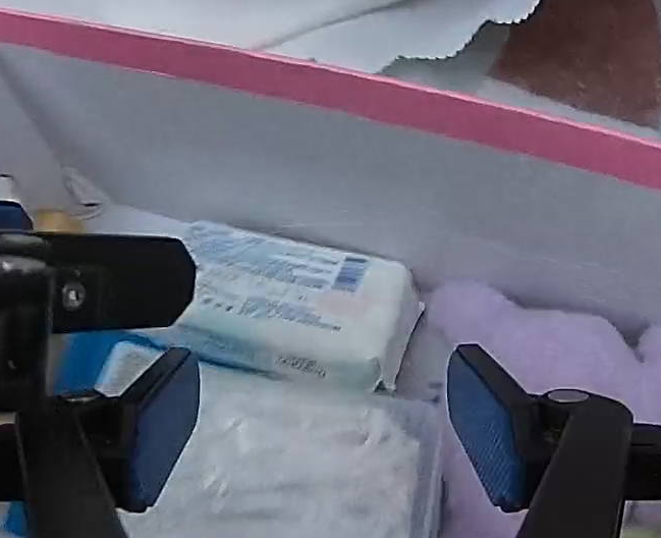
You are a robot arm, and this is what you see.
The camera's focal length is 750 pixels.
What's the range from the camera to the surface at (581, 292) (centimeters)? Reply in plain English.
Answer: Its depth is about 21.1 cm.
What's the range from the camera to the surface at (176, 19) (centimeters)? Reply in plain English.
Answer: Its depth is about 28.7 cm.
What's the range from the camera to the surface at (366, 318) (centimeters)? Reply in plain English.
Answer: Its depth is about 23.2 cm.
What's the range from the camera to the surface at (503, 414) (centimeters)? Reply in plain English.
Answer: Its depth is about 10.4 cm.
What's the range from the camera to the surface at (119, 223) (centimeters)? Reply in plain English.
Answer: Its depth is about 28.9 cm.
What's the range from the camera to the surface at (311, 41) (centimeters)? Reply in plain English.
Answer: Its depth is about 28.1 cm.
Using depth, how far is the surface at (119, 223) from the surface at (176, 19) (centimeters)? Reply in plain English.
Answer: roughly 8.3 cm
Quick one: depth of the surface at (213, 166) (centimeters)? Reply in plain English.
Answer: 23.5 cm from the camera.
